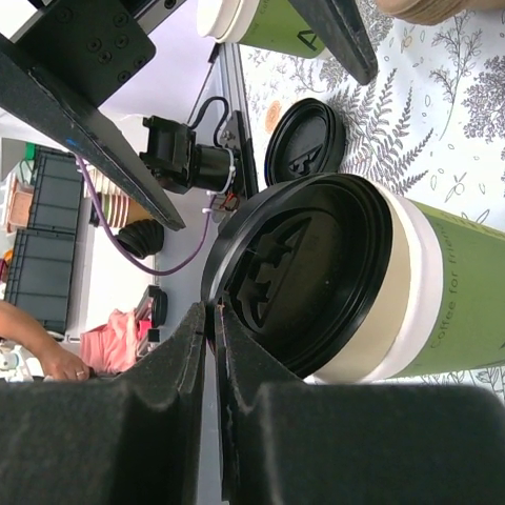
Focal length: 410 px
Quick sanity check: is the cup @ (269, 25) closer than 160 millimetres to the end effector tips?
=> no
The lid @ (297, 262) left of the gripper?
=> no
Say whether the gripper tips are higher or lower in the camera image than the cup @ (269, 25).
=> In the camera image, the gripper tips appear lower than the cup @ (269, 25).
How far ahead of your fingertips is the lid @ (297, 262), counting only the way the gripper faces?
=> About 14 millimetres along the axis.
